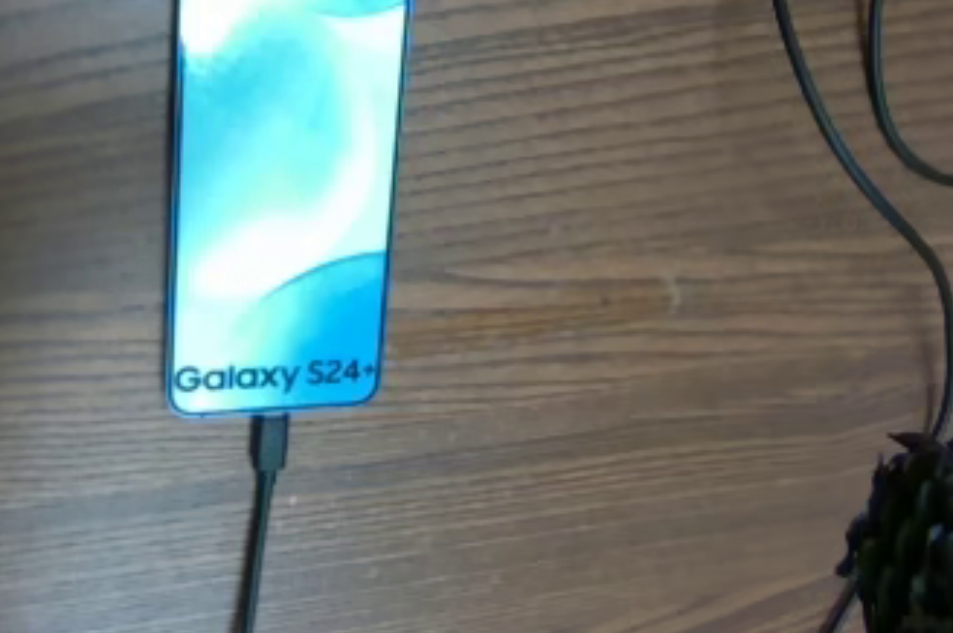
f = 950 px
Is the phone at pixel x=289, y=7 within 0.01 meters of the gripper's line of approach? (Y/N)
N.
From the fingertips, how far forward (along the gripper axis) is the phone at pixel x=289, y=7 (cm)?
It's 22.2 centimeters.
